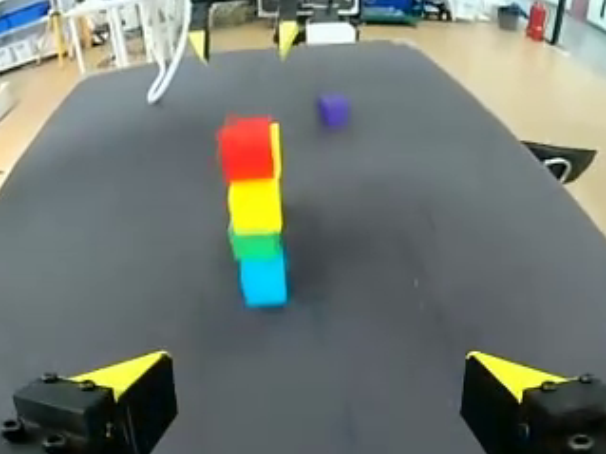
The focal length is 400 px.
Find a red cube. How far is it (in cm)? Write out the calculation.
Location: (247, 156)
Edge pixels: (243, 119), (248, 180)
Size in pixels = √((248 − 243)² + (180 − 119)²) = 61 px
Physical size ≈ 3.8 cm
Depth = focal length × physical size / size in pixels = 400 × 3.8 / 61 = 24.9 cm
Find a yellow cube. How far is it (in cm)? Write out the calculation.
Location: (255, 204)
Edge pixels: (228, 209), (280, 205)
Size in pixels = √((280 − 228)² + (209 − 205)²) = 52 px
Physical size ≈ 3.2 cm
Depth = focal length × physical size / size in pixels = 400 × 3.2 / 52 = 24.6 cm
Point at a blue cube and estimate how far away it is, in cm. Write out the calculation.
Location: (265, 274)
Edge pixels: (241, 285), (286, 280)
Size in pixels = √((286 − 241)² + (285 − 280)²) = 45 px
Physical size ≈ 3.2 cm
Depth = focal length × physical size / size in pixels = 400 × 3.2 / 45 = 28.4 cm
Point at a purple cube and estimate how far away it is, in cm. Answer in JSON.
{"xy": [331, 107], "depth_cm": 46.8}
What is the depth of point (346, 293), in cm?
29.3
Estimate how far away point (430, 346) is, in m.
0.258
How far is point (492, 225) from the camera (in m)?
0.352
